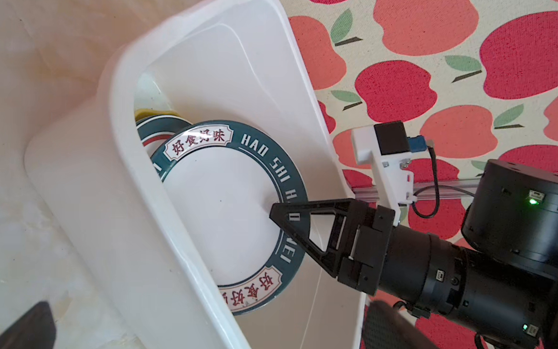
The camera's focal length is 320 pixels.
- Could you estimate how far the spot at (24, 145) is from the camera? (in centimetres) Leave out the unit.
= 23.7
- farther from camera: the spot at (192, 21) than the spot at (299, 84)?
= no
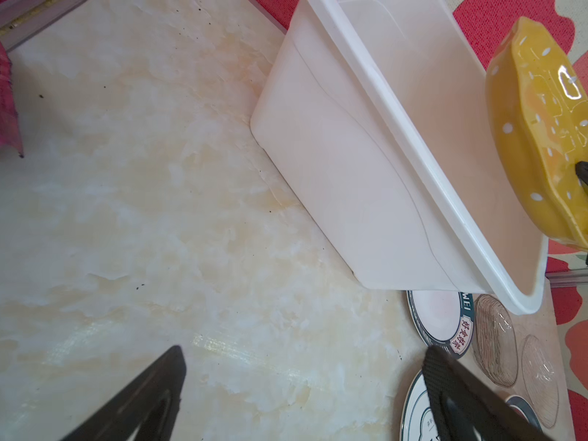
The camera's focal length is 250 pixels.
- Could you estimate how far the spot at (263, 331) is from the camera? (in centimetres) Leave out the unit.
= 26.3
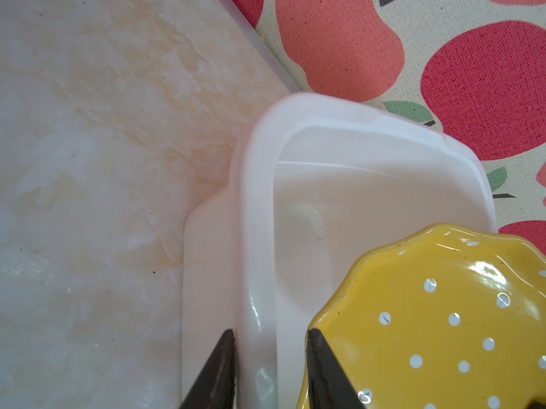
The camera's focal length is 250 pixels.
- Could you estimate how far the spot at (497, 310) is from the camera? (in centimetres) Leave out the unit.
= 15.2
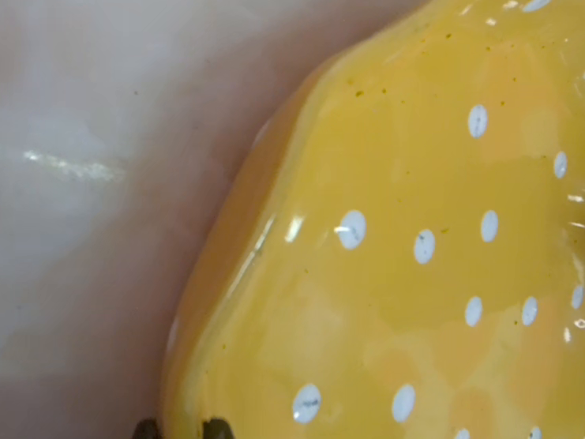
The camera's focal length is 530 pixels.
- Could you estimate how far the spot at (140, 121) is from the camera? (in centimetres) Leave out the unit.
= 9.5
